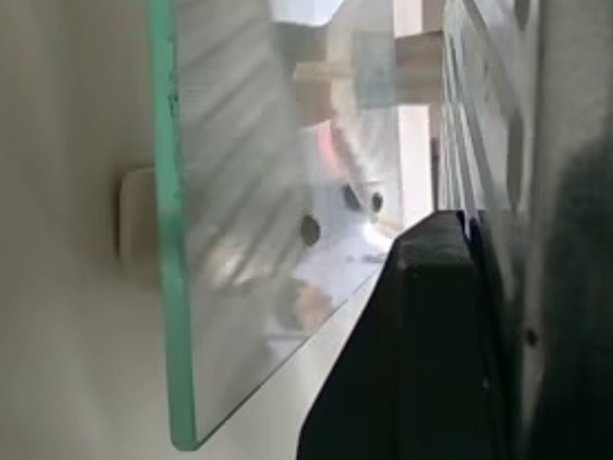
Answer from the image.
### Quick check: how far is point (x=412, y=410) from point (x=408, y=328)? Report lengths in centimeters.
0.8 centimeters

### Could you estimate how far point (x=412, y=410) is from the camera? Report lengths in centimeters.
6.4 centimeters

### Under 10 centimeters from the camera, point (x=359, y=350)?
Yes

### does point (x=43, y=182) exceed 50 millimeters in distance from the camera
Yes

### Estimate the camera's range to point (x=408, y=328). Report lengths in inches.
2.7 inches

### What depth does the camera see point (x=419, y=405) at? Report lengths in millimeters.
64 millimeters

